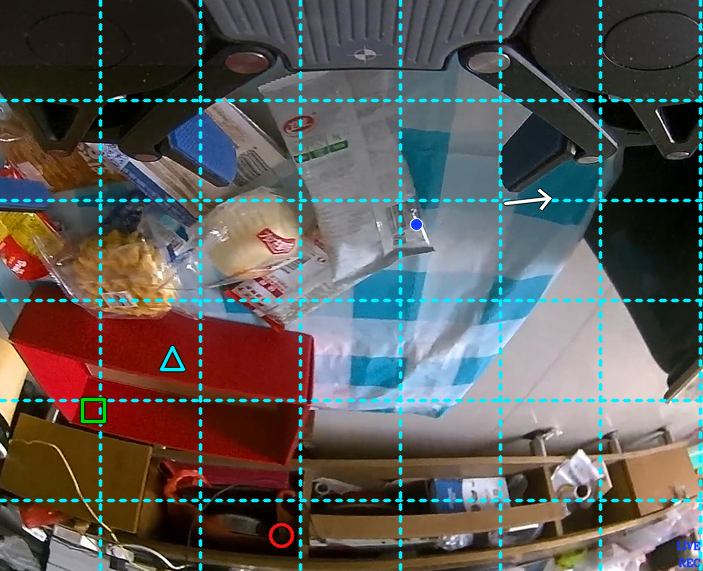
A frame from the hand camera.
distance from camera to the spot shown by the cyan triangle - 31 centimeters
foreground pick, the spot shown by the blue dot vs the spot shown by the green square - the spot shown by the blue dot
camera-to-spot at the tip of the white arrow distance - 26 centimeters
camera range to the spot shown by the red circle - 86 centimeters
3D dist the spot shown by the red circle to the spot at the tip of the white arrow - 95 centimeters
